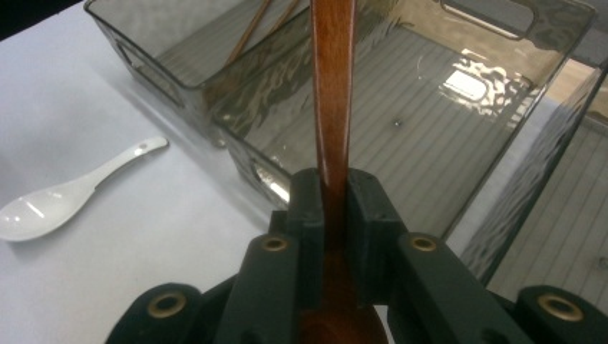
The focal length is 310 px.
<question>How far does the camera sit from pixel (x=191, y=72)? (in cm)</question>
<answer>Roughly 32 centimetres.</answer>
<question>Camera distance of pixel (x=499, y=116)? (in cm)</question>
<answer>Roughly 28 centimetres.</answer>
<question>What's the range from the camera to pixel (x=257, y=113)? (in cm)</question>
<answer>Roughly 24 centimetres.</answer>
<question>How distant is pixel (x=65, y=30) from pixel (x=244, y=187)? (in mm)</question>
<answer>Roughly 313 millimetres.</answer>
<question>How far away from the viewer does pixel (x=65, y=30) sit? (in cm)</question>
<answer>Roughly 36 centimetres.</answer>
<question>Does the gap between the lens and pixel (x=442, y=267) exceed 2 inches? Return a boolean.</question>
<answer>True</answer>
